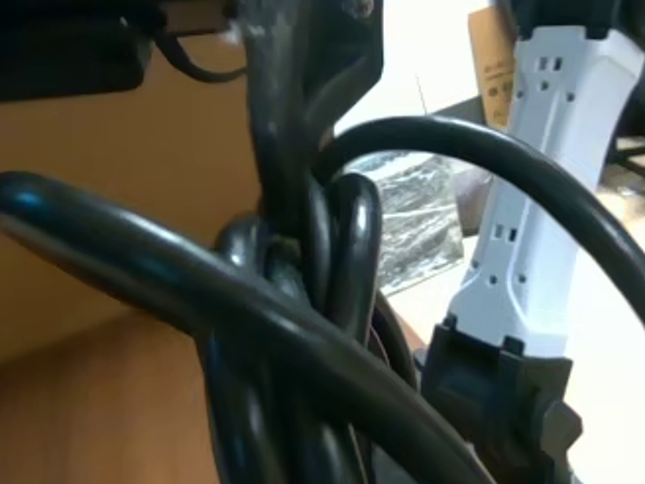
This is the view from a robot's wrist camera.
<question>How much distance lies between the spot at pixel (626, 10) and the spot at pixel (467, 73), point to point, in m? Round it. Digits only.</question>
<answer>2.46</answer>
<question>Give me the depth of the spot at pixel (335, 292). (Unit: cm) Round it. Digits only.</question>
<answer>9</answer>
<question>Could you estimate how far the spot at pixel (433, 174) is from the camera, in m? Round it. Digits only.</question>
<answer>2.35</answer>
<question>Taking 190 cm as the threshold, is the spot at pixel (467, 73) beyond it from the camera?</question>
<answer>Yes</answer>
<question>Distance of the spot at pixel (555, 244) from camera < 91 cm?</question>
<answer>Yes</answer>
